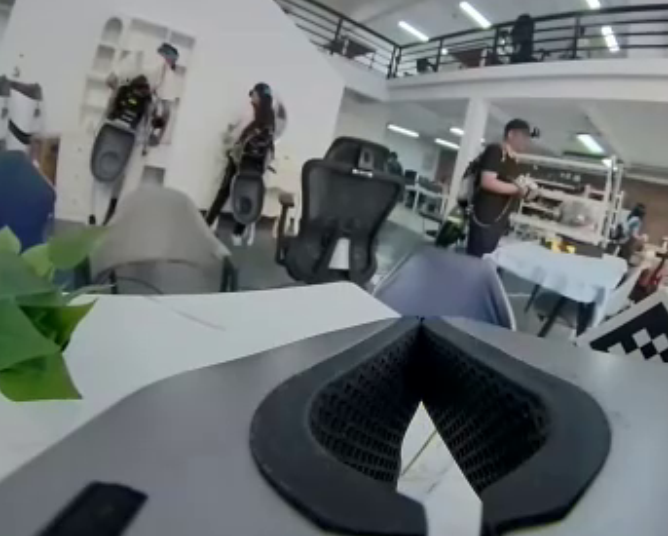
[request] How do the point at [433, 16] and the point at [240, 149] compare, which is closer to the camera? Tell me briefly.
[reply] The point at [240, 149] is closer to the camera.
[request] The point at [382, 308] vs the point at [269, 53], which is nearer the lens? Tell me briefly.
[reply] The point at [382, 308] is nearer.
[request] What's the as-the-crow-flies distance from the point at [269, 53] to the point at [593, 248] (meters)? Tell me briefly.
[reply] Best guess: 3.63 m.
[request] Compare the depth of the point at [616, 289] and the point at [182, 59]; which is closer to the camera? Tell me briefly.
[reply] Should be the point at [616, 289].
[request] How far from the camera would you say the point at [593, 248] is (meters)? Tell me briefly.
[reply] Close to 1.55 m.
